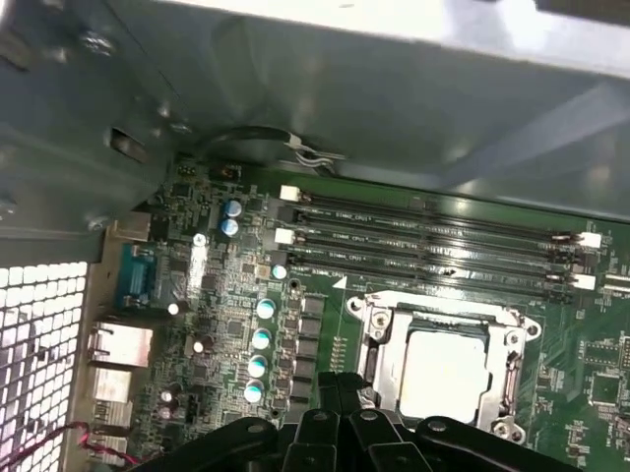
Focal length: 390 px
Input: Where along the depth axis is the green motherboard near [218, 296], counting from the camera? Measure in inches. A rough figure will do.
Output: 8 in
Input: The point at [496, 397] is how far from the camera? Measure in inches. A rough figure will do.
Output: 8 in
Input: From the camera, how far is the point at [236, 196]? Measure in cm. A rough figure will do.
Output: 20 cm
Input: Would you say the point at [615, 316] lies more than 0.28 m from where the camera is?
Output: No
